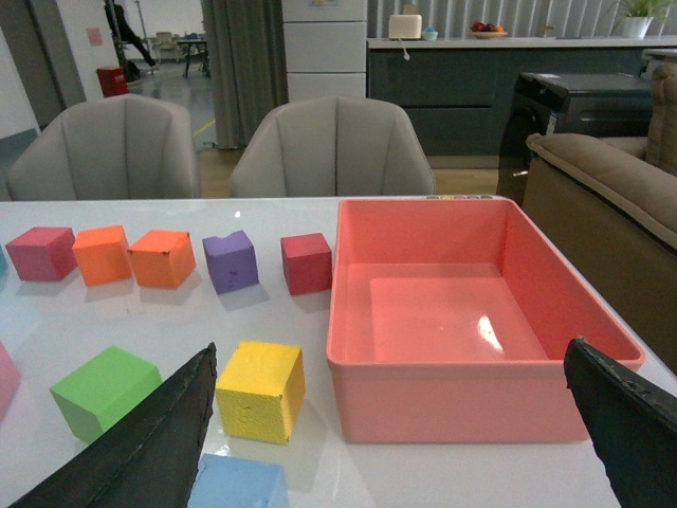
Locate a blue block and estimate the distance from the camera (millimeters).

(238, 484), 280 mm

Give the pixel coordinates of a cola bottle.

not in the image

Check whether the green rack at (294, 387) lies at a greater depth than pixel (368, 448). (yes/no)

not in frame

